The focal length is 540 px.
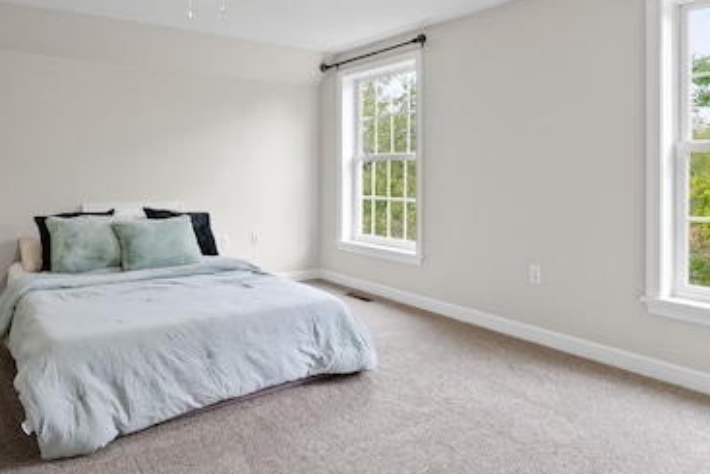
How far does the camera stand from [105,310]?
259cm

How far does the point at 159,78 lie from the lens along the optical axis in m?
4.41

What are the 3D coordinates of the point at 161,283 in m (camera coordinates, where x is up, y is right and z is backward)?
(-0.28, -1.19, -3.21)

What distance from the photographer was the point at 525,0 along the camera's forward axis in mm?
3753

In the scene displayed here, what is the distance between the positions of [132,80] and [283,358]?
284 cm

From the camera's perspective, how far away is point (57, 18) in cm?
353

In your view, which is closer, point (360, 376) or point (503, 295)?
point (360, 376)

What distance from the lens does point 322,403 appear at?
9.18ft

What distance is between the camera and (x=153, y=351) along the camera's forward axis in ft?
7.89

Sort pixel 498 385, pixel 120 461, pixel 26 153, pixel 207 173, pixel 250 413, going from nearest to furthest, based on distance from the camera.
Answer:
pixel 120 461 → pixel 250 413 → pixel 498 385 → pixel 26 153 → pixel 207 173

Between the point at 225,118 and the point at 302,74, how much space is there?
953mm

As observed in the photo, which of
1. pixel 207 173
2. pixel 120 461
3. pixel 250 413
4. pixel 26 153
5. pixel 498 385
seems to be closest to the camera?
pixel 120 461

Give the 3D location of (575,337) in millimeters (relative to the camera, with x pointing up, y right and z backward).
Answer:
(-597, 1323, -3769)

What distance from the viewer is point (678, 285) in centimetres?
342

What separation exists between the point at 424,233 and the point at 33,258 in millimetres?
3012

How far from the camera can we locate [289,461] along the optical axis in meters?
2.24

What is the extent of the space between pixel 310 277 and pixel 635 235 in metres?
3.01

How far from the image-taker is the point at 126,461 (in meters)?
2.13

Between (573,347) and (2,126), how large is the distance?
424 cm

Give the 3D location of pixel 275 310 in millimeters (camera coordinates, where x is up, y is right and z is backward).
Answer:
(-379, -436, -2892)

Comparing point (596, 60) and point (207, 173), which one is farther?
point (207, 173)

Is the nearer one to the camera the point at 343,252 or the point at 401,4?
the point at 401,4

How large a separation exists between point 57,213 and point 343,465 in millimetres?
3066
